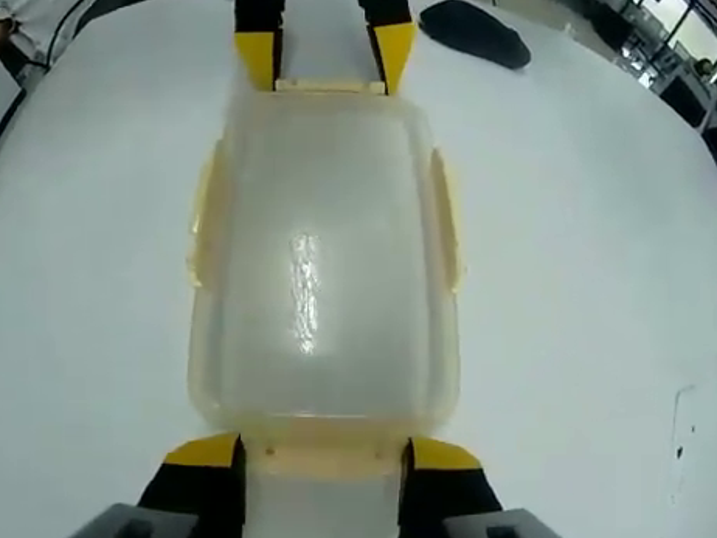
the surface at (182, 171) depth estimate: 153 millimeters
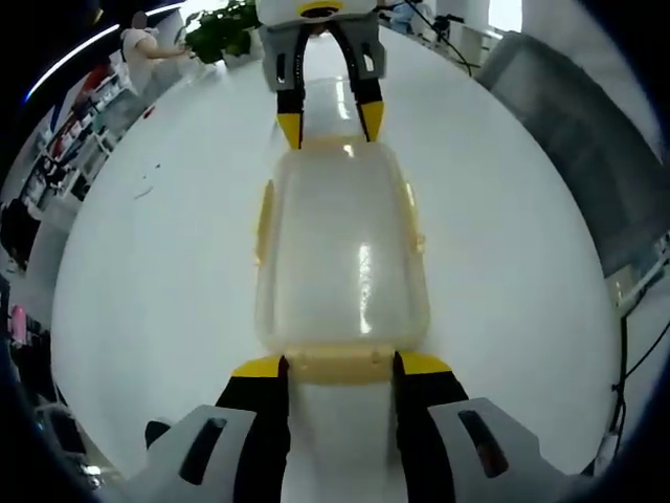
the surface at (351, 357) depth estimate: 114 millimeters
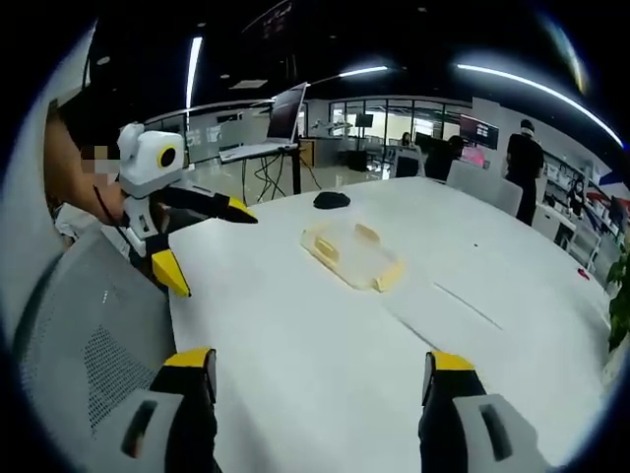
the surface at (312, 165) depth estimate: 4470 millimeters
